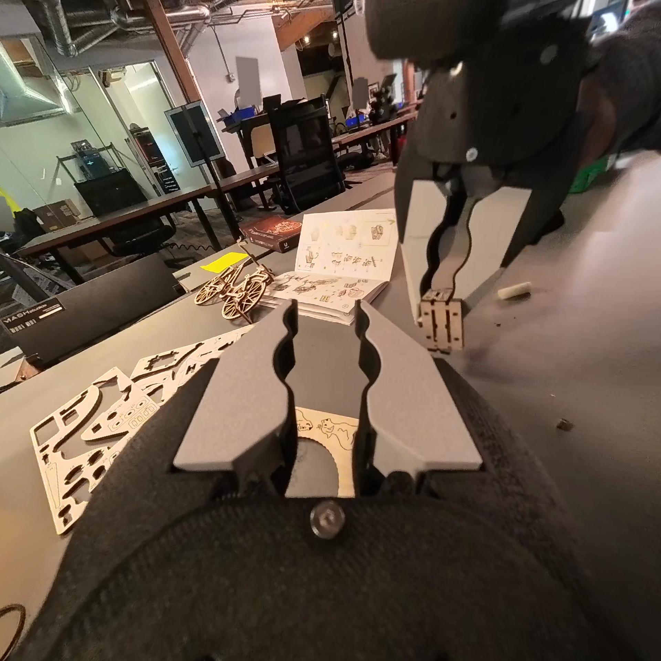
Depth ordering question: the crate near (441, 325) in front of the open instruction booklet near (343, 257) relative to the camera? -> Yes
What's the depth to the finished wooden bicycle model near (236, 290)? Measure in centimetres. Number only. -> 38.0
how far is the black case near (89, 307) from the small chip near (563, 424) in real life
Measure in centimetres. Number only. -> 64.9
